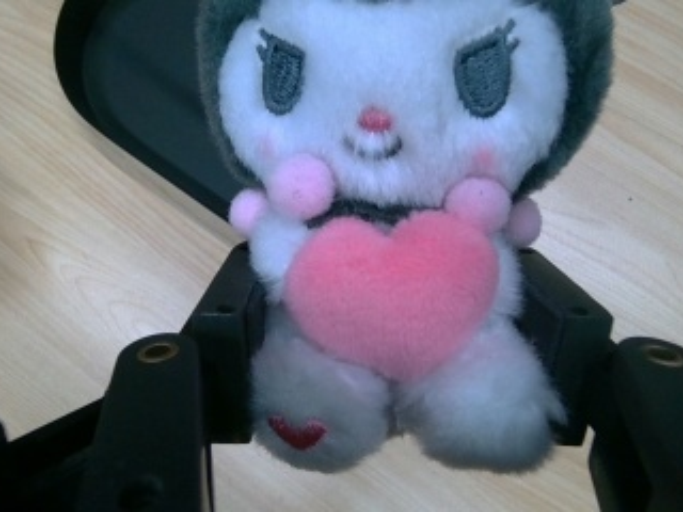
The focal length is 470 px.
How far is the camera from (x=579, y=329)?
71 millimetres

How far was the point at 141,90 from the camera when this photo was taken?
326 millimetres

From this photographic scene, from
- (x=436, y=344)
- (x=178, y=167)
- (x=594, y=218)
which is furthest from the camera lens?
(x=178, y=167)

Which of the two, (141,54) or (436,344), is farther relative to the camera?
(141,54)

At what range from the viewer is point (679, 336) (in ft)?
0.92

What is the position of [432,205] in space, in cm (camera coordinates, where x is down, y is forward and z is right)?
(-0.7, 6.4, 1.3)

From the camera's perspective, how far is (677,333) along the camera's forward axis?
0.28 m

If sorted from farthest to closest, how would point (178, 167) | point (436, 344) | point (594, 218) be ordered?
point (178, 167)
point (594, 218)
point (436, 344)

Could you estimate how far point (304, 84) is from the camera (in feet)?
0.20

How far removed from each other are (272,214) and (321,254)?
1.4cm

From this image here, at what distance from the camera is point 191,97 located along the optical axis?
321 millimetres

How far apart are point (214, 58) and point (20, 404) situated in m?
0.33

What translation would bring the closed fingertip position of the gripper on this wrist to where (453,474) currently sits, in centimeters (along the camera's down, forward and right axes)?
(12.6, 16.8, 5.9)

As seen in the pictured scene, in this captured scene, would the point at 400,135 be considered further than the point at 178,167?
No

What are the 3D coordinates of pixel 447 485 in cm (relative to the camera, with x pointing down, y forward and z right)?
(14.0, 28.1, 6.4)

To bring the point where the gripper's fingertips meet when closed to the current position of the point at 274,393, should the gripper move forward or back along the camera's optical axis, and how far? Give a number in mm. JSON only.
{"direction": "back", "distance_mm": 45}

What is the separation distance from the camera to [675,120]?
0.30 metres

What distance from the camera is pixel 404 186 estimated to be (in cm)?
6.3

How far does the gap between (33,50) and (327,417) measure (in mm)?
396

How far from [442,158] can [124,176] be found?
0.31 metres

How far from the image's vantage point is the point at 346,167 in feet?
0.21

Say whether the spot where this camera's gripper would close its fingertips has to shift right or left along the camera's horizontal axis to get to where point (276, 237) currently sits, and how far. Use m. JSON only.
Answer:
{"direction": "left", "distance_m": 0.019}

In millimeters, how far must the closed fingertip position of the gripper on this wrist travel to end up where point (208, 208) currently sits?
223

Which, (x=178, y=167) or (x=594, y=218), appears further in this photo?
(x=178, y=167)

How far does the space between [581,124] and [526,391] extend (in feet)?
0.12

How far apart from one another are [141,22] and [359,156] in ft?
1.12

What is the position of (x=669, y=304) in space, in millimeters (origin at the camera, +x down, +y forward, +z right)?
(30, 283, 202)
